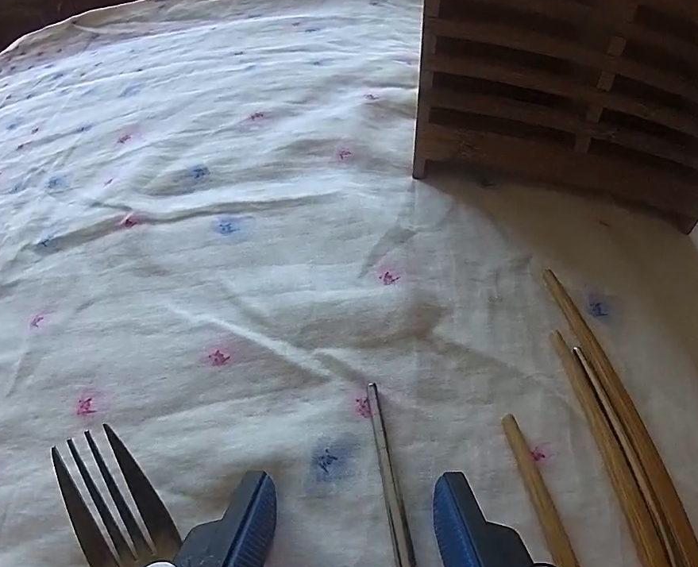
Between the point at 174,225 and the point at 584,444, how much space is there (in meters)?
0.165

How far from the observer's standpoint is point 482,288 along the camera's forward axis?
16.5 centimetres

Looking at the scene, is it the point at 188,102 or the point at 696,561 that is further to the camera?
the point at 188,102

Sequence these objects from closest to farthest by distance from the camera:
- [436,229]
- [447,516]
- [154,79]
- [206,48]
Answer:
[447,516] < [436,229] < [154,79] < [206,48]

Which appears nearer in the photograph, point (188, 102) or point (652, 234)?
point (652, 234)

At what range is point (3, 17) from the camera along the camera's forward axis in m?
0.844

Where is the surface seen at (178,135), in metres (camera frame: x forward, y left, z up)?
(0.230, 0.085, 0.077)

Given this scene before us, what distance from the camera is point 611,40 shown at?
0.144 metres

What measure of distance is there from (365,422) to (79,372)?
9.4 cm

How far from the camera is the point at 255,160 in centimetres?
21.3

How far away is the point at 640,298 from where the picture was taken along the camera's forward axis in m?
0.166

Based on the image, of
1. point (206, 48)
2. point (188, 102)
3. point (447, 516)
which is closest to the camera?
point (447, 516)

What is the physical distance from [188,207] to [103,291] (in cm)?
5.0

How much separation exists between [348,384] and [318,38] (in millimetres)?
265

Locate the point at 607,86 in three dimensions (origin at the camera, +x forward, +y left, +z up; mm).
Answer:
(159, -97, 79)

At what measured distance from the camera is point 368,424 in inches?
5.20

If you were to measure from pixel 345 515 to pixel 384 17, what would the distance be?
0.349m

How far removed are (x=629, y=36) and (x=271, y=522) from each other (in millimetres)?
195

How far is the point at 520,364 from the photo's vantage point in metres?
0.146

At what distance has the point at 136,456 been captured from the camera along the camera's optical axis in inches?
4.87

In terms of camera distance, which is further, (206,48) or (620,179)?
(206,48)

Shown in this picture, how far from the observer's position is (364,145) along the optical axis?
220mm

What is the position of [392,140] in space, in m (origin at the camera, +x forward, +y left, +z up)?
(0.224, -0.020, 0.068)
